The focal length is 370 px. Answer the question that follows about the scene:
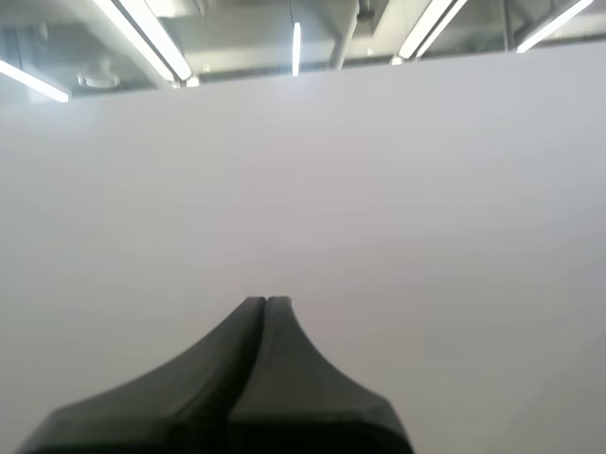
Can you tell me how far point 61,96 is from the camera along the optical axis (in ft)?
10.877

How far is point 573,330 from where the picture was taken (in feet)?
1.619

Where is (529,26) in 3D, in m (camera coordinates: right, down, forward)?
(2.374, -2.165, 3.933)

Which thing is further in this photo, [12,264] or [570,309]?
[570,309]

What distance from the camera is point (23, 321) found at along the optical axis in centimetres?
45.2

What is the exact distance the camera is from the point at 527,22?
12.833 ft

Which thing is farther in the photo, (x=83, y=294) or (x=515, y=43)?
(x=515, y=43)

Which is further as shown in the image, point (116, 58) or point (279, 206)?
point (116, 58)

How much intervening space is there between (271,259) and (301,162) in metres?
0.129

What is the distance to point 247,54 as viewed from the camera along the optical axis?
12.506ft

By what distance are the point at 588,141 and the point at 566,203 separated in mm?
89

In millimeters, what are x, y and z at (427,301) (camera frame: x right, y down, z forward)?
(154, 99, 482)

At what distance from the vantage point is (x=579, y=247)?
49.1 centimetres

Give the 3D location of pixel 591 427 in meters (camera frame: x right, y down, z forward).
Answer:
(0.383, 0.274, 0.497)

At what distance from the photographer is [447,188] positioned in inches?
18.87

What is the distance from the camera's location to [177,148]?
1.501 feet

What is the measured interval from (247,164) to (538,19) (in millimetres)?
4687

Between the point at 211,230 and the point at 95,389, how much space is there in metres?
0.253

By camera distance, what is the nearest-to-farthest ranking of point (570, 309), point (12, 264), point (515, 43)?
point (12, 264)
point (570, 309)
point (515, 43)

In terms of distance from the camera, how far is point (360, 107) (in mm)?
470

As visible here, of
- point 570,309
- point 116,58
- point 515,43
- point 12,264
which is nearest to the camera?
point 12,264

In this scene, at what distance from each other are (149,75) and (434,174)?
145.35 inches

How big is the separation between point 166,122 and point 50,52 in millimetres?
3518
